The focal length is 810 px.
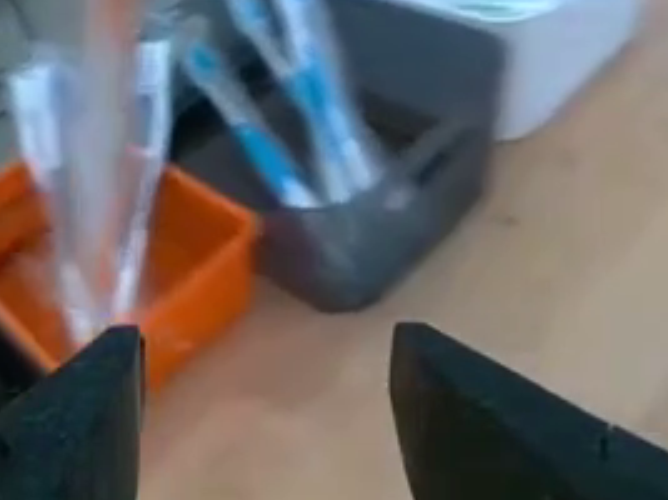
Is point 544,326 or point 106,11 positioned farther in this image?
point 544,326

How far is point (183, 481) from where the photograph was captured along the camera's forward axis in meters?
0.344

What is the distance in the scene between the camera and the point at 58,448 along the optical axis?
6.8 centimetres

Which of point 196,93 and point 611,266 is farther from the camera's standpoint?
point 196,93

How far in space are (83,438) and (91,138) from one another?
0.135 m

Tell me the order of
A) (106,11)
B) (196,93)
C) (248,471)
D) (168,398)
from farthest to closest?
(196,93), (168,398), (248,471), (106,11)

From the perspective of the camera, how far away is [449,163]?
380 millimetres

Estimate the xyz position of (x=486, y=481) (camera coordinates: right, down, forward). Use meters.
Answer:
(0.014, 0.022, 0.083)

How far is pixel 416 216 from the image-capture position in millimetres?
381

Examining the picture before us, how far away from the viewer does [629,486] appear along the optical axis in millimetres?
69

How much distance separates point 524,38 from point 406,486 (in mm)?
209

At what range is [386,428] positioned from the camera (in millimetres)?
352

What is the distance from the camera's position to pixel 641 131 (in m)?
0.452

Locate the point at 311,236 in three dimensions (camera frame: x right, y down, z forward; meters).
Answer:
(-0.011, -0.006, 0.351)

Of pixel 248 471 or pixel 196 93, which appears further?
pixel 196 93

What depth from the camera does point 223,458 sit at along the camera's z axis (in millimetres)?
350

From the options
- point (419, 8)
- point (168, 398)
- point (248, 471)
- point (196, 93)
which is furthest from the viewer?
point (196, 93)

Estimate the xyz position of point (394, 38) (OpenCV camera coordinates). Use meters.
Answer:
(0.030, -0.112, 0.437)

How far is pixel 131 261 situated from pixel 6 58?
2129 millimetres

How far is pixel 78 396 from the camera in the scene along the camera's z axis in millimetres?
80

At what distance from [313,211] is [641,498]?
27.3 centimetres

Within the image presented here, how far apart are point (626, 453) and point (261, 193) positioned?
1.293 ft

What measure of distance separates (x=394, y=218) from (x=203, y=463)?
135 mm
